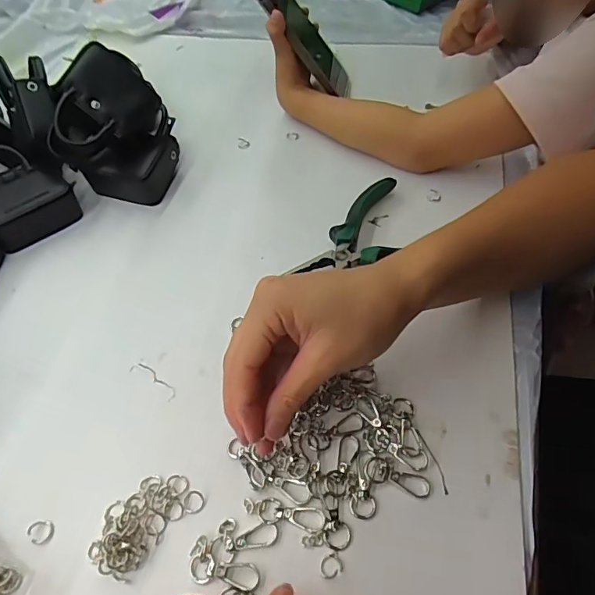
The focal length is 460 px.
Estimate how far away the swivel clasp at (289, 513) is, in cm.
26.8
